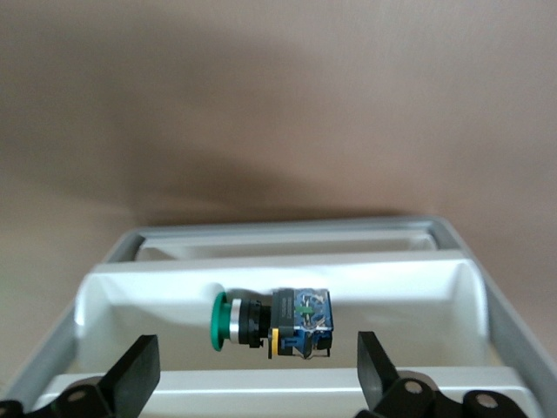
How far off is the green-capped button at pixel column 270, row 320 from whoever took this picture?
213 millimeters
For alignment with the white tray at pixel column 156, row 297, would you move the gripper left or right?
left
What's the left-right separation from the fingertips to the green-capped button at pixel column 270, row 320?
3 millimeters to the right
